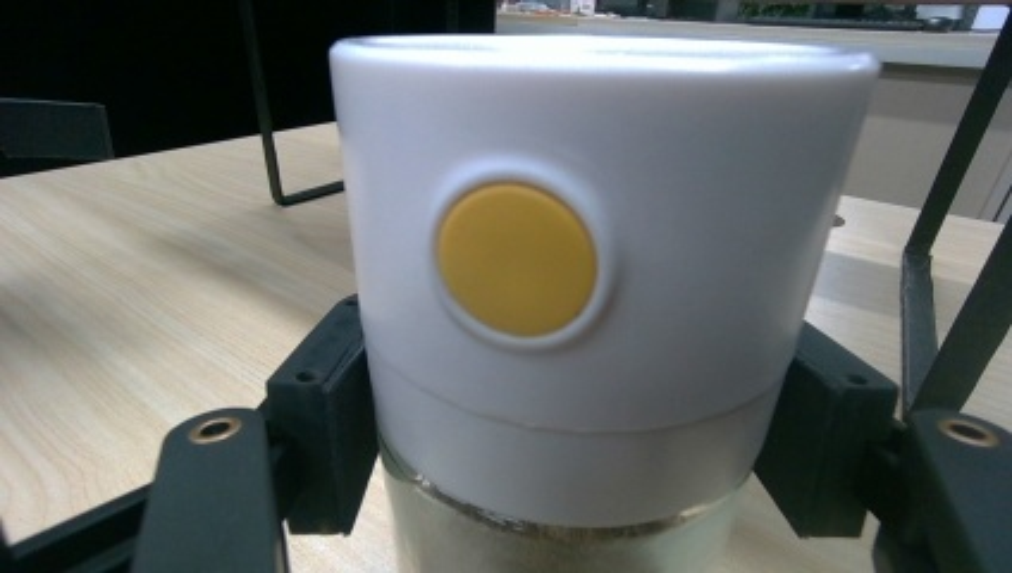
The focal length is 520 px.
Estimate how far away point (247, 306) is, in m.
0.321
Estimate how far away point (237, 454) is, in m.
0.062
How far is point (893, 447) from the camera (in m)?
0.072
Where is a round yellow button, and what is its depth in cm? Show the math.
Location: (514, 244)
Endpoints: (437, 260), (595, 260)
Apparent size = 595 - 437 = 158 px
True size ≈ 1.7 cm
Depth = focal length * true size / apparent size = 520 * 1.7 / 158 = 5.6 cm
